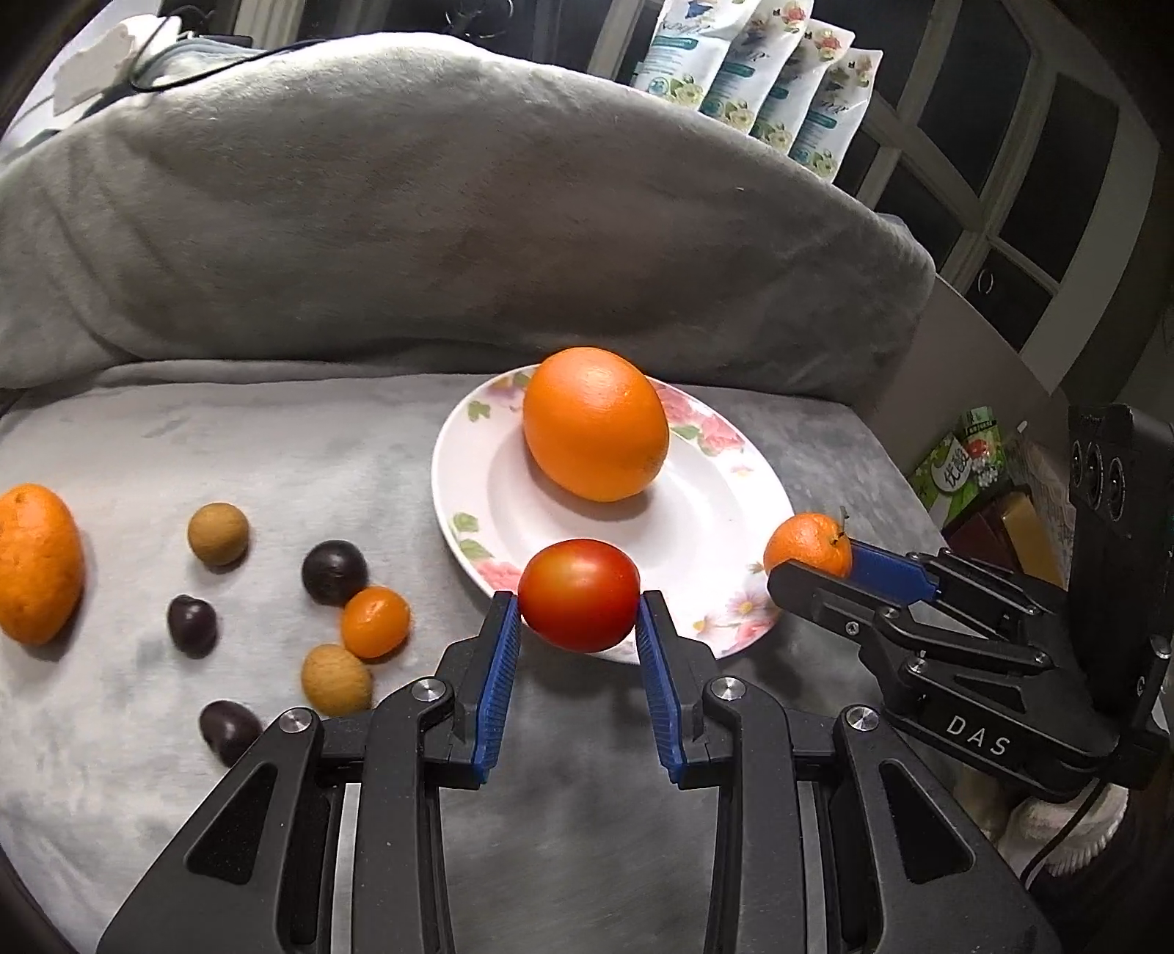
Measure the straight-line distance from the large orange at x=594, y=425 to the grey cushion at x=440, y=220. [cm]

13.2

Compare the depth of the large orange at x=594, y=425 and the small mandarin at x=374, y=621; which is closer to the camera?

small mandarin

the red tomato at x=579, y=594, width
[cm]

3.2

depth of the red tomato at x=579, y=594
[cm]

11.1

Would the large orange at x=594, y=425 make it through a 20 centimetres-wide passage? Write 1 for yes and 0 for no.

1

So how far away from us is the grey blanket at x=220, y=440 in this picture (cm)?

18.6

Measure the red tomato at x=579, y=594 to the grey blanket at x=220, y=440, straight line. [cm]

21.4

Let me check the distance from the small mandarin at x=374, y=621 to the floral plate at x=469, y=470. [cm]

8.0

